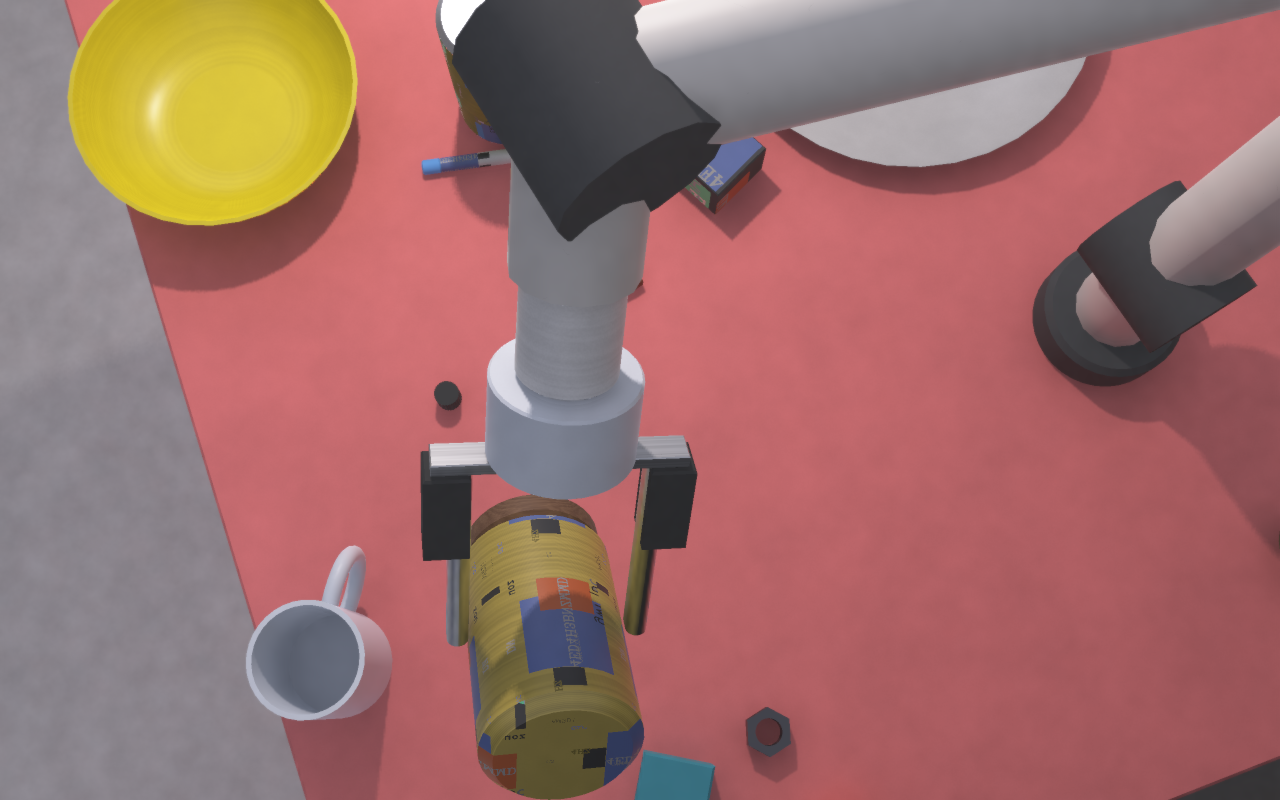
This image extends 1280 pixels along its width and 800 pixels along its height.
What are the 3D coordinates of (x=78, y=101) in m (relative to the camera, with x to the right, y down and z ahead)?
(-0.361, -0.192, 0.879)

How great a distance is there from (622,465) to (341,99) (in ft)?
1.48

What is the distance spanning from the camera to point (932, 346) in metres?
0.89

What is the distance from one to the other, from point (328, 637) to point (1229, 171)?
1.897 feet

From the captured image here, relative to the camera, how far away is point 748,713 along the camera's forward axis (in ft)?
2.76

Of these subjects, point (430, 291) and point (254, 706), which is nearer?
point (430, 291)

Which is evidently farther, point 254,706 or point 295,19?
point 254,706

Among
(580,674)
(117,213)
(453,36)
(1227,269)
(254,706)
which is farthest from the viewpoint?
(117,213)

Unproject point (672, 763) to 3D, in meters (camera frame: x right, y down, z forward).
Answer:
(0.019, 0.211, 0.794)

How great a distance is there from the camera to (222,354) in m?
0.89

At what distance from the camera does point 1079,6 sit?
448 mm

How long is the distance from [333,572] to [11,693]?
3.756 feet

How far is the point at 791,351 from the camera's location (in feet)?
2.92

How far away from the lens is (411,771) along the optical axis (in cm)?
83.3

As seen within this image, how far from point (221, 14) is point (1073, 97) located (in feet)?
1.90

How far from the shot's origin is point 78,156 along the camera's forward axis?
1.87 meters

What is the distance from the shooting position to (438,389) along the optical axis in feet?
2.85

